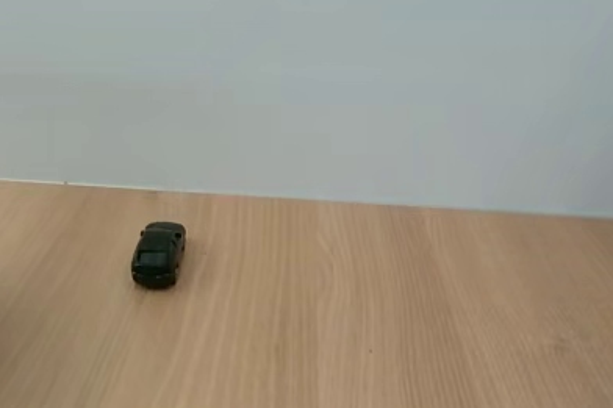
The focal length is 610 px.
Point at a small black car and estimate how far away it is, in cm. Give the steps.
Location: (158, 254)
Endpoints: (134, 248), (181, 260)
Size in pixels = √((181 − 134)² + (260 − 248)²) = 49 px
True size ≈ 3.0 cm
Distance from the camera = focal length × true size / size in pixels = 610 × 3.0 / 49 = 37.3 cm
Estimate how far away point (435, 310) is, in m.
0.38
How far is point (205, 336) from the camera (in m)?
0.34
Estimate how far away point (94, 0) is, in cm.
40.8
